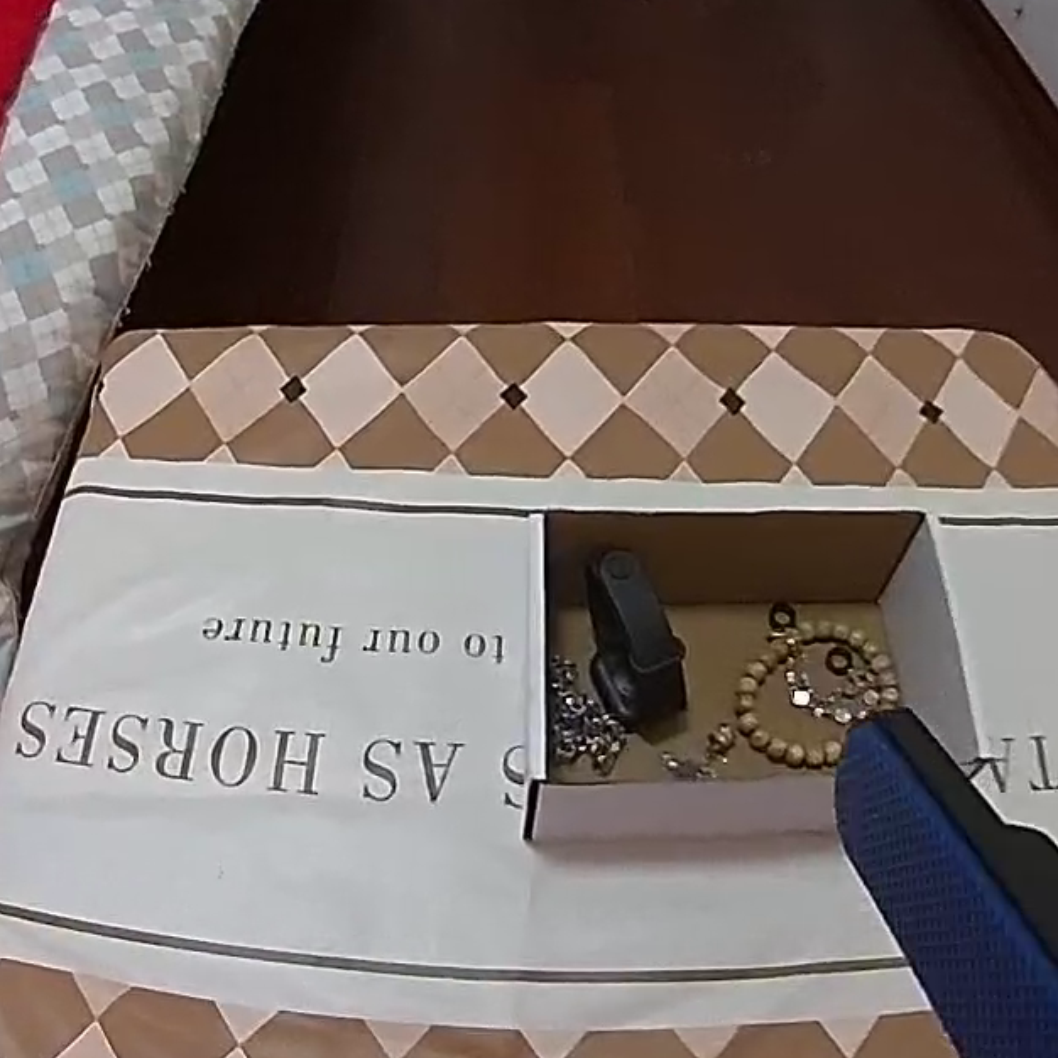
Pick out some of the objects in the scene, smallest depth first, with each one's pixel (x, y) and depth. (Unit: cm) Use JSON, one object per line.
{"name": "silver metal chain", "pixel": [582, 730], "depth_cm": 43.1}
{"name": "wooden bead bracelet", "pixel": [869, 687], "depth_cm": 43.5}

